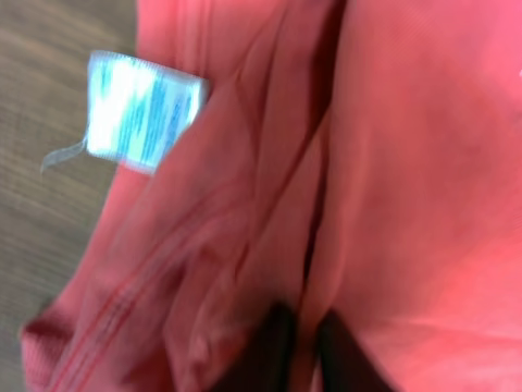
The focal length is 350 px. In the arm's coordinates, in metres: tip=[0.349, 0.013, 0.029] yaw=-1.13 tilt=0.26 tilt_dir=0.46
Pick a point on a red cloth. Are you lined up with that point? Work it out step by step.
Red cloth: at (349, 195)
Where the gripper would land: (303, 274)
Offset right in the image ≈ 0.015 m
Offset up in the image ≈ 0.031 m
Image right, in the arm's axes = (cos(yaw), sin(yaw)) = (cos(-1.13), sin(-1.13)) = (0.427, -0.904)
Image up, in the arm's axes = (-sin(yaw), cos(yaw)) = (0.904, 0.427)
Move = offset right * image right + offset up * image up = 0.015 * (0.427, -0.904) + 0.031 * (0.904, 0.427) = (0.034, 0.000) m
Target = tip + move = (0.349, 0.013) + (0.034, 0.000) = (0.383, 0.013) m
Length of the move = sqrt(0.034^2 + 0.000^2) = 0.034 m
Lined up (within 0.02 m)? 0.034 >= 0.02, so no
